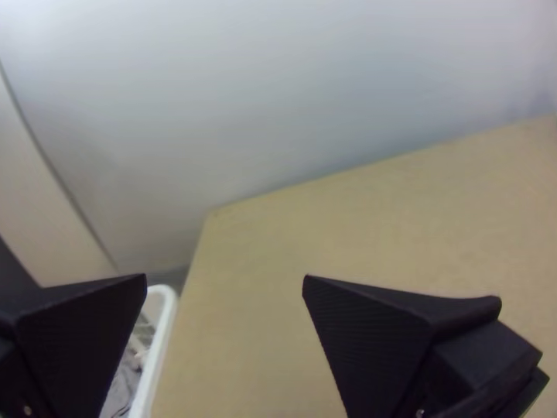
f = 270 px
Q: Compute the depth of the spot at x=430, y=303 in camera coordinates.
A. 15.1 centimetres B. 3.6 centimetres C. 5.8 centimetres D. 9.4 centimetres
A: C.
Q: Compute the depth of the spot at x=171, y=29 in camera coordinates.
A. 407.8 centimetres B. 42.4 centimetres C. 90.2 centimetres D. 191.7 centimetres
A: B.
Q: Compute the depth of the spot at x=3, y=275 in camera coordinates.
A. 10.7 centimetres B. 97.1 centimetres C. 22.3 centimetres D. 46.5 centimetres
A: D.
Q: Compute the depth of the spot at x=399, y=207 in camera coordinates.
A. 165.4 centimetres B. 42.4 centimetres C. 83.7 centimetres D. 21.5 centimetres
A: B.
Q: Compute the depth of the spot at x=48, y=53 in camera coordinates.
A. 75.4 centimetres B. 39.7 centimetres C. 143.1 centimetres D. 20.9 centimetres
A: B.
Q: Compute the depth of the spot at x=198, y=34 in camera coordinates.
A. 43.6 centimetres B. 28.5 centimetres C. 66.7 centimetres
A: A.
